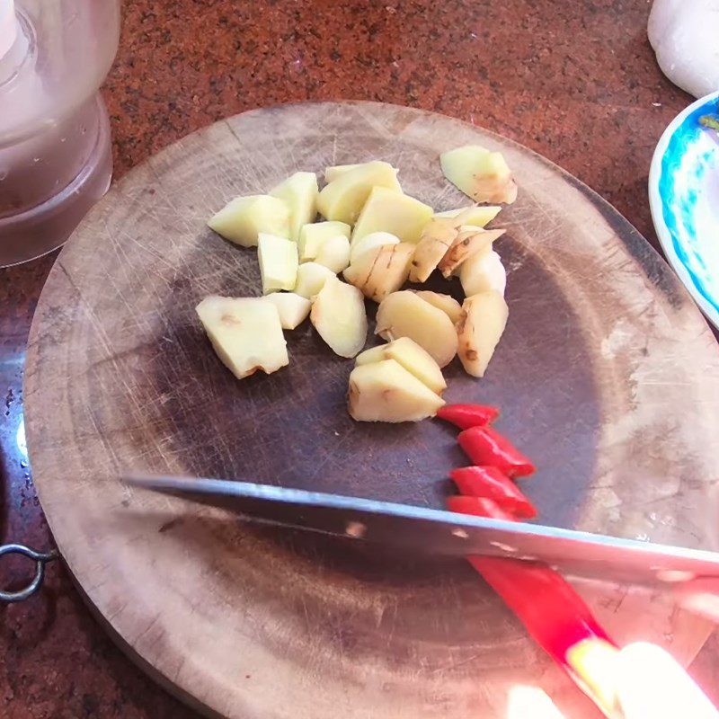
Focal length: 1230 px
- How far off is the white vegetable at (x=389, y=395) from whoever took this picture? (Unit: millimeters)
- Somewhere near 384 millimeters.
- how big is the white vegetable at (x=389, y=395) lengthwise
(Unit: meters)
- around 0.029 meters
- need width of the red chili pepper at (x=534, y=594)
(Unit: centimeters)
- I'd estimate 1.7 centimeters.
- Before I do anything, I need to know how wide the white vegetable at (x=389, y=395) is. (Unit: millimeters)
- My estimate is 19 millimeters.
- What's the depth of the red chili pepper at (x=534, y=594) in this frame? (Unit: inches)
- Roughly 14.2 inches from the viewpoint.
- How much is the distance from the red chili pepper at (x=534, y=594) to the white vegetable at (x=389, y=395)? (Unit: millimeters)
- Roughly 75 millimeters.
